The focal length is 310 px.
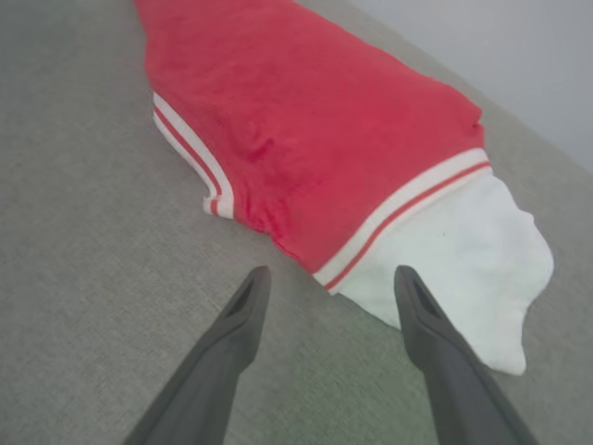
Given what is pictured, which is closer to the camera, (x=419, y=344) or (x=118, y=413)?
(x=419, y=344)

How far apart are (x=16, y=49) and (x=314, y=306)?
0.967ft

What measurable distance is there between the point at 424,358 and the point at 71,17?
352 millimetres

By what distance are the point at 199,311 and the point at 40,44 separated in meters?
0.247

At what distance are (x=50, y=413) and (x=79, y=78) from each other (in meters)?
0.218

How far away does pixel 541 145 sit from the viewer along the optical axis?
10.76 inches

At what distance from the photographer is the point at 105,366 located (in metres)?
0.166

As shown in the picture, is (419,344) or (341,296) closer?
(419,344)

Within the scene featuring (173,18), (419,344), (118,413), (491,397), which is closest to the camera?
(491,397)

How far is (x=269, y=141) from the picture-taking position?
7.29 inches

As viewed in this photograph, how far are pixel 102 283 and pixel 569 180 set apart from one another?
1.242ft

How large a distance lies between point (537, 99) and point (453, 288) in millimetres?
397

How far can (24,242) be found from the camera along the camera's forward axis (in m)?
0.187

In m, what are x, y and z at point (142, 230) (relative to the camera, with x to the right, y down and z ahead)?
(-0.092, 0.005, 0.191)

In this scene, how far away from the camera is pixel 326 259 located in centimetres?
15.5

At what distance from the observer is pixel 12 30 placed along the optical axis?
24.7cm

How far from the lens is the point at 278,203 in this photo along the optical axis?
0.182m

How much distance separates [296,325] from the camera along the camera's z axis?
0.575 feet

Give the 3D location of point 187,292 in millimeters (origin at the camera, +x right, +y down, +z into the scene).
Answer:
(-62, 40, 180)

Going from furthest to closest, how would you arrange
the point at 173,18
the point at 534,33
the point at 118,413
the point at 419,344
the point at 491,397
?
the point at 534,33 > the point at 173,18 > the point at 118,413 > the point at 419,344 > the point at 491,397

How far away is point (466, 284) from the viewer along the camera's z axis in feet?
0.542

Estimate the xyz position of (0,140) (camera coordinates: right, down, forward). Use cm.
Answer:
(-19.5, -5.4, 20.9)
